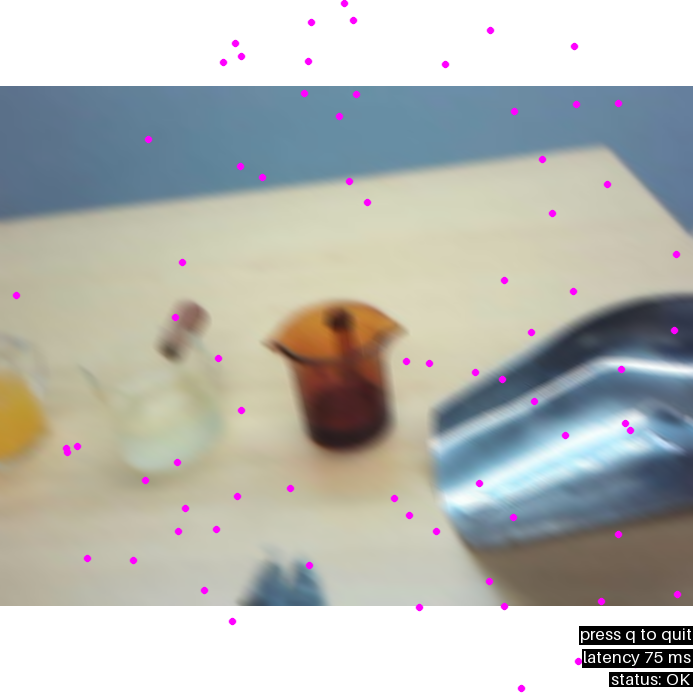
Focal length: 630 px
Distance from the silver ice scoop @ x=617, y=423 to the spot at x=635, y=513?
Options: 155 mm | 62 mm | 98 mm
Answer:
62 mm
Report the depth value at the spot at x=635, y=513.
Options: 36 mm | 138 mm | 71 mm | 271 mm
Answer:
271 mm
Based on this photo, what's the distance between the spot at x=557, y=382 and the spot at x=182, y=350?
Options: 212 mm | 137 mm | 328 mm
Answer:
212 mm
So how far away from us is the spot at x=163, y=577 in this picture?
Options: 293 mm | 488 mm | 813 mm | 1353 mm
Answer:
293 mm
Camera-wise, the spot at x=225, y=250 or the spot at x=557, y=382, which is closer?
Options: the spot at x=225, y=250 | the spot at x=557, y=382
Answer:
the spot at x=557, y=382
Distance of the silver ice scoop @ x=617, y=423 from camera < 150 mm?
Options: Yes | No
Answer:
No
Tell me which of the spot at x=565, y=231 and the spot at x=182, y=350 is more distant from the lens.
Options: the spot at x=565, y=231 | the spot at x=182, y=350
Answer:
the spot at x=565, y=231
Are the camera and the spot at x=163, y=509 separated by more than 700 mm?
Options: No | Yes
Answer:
No
